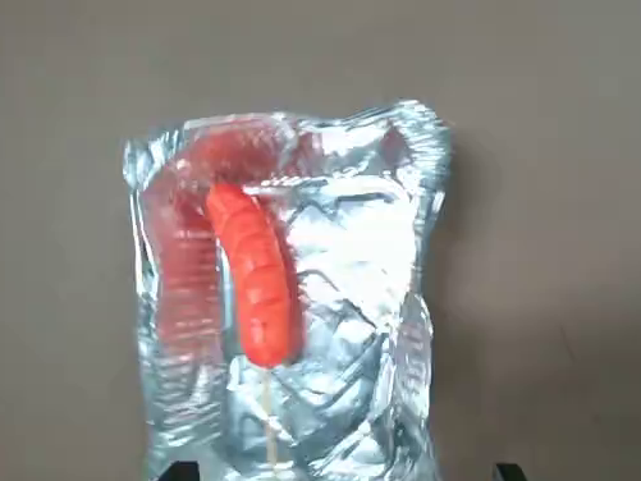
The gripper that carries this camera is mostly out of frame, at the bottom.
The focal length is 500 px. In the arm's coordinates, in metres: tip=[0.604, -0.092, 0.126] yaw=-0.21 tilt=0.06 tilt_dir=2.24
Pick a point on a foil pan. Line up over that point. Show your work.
Foil pan: pixel (349, 378)
Going straight down, the gripper lands at: (372, 387)
Gap right in the picture ≈ -0.012 m
Gap up in the picture ≈ 0.004 m
Picture right, in the arm's axes = (cos(yaw), sin(yaw)) = (cos(-0.21), sin(-0.21)) = (0.978, -0.208)
Picture up, in the arm's axes = (-sin(yaw), cos(yaw)) = (0.208, 0.978)
Move = gap right · picture right + gap up · picture up = -0.012 · (0.978, -0.208) + 0.004 · (0.208, 0.978) = (-0.011, 0.006) m
Target = tip + move = (0.604, -0.092) + (-0.011, 0.006) = (0.593, -0.086) m
Distance to move = √((-0.011)² + 0.006²) = 0.013 m
Lined up already (within 0.02 m)? 0.013 < 0.02, so yes
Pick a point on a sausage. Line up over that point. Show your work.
Sausage: pixel (260, 278)
Going straight down, the gripper lands at: (372, 387)
Gap right in the picture ≈ -0.059 m
Gap up in the picture ≈ 0.057 m
Picture right, in the arm's axes = (cos(yaw), sin(yaw)) = (cos(-0.21), sin(-0.21)) = (0.978, -0.208)
Picture up, in the arm's axes = (-sin(yaw), cos(yaw)) = (0.208, 0.978)
Move = gap right · picture right + gap up · picture up = -0.059 · (0.978, -0.208) + 0.057 · (0.208, 0.978) = (-0.046, 0.068) m
Target = tip + move = (0.604, -0.092) + (-0.046, 0.068) = (0.558, -0.024) m
Distance to move = √((-0.046)² + 0.068²) = 0.082 m
Lined up already (within 0.02 m)? 0.082 ≥ 0.02, so no
